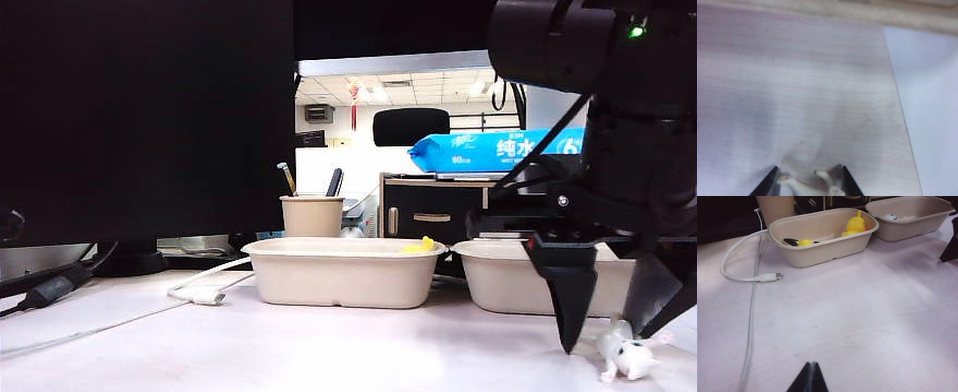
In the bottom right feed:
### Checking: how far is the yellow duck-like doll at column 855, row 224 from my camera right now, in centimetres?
33.3 cm

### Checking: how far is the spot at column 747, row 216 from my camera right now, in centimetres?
42.0 cm

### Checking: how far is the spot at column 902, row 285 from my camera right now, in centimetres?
27.9 cm

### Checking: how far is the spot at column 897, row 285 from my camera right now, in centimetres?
28.0 cm

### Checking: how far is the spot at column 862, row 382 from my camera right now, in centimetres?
17.9 cm

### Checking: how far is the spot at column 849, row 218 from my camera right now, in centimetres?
37.1 cm

